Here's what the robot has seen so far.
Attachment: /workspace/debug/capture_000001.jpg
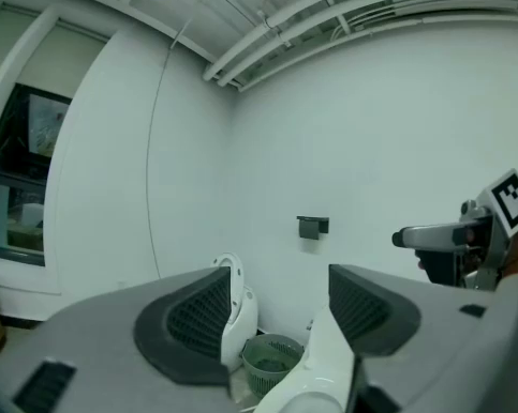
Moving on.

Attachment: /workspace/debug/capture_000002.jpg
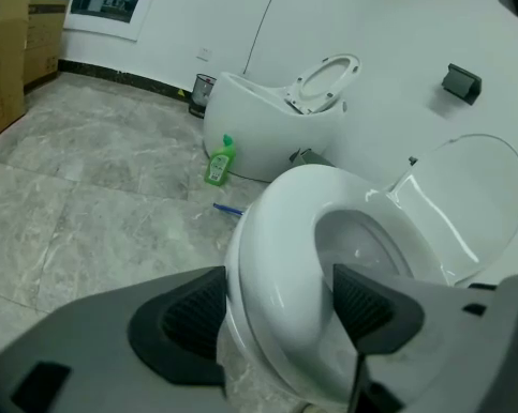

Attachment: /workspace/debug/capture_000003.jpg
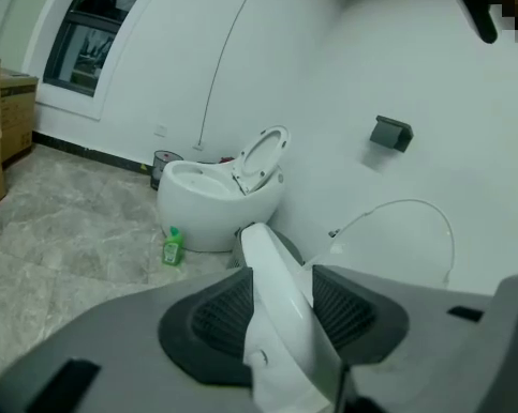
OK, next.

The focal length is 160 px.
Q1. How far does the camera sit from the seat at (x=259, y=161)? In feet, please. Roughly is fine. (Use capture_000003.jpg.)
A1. 3ft from the camera.

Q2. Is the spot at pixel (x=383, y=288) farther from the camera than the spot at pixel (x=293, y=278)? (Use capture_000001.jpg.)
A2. No.

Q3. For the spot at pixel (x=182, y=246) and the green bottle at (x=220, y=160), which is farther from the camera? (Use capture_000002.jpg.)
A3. The green bottle at (x=220, y=160), by depth.

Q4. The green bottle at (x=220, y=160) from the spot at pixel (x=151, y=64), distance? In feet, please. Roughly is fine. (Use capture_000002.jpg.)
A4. Looks like 4ft.

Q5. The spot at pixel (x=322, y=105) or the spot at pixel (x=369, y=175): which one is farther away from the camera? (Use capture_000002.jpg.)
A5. The more distant is the spot at pixel (x=369, y=175).

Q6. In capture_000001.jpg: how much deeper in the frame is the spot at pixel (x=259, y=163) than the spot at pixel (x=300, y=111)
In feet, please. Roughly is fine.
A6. The gap is 1ft.

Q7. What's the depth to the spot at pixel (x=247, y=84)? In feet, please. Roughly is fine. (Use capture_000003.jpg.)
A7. That's 4ft.

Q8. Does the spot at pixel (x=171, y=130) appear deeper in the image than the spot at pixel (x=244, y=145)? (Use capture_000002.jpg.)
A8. Yes.

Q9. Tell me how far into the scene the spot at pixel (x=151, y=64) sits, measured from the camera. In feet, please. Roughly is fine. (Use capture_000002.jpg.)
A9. Close to 3ft.

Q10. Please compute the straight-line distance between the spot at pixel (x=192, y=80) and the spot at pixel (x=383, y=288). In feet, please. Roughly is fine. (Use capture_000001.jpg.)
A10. Best guess: 7ft.

